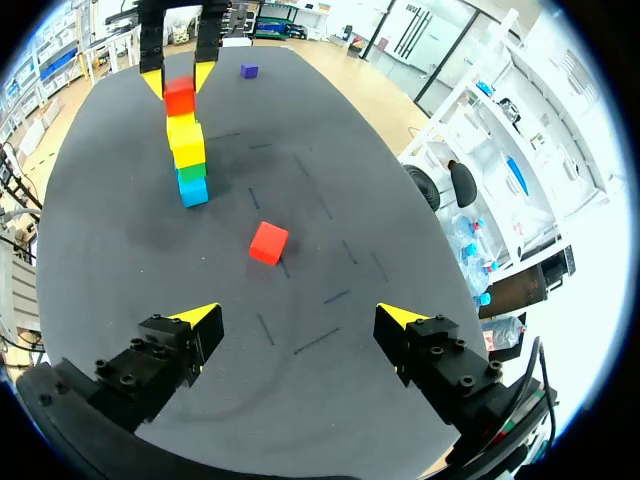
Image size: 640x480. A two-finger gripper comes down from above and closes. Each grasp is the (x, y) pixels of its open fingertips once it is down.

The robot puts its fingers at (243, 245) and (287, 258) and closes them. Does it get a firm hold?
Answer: Yes

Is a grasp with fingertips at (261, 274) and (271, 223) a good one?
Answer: Yes

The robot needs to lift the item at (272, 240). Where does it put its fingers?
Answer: [[245, 238], [289, 256]]

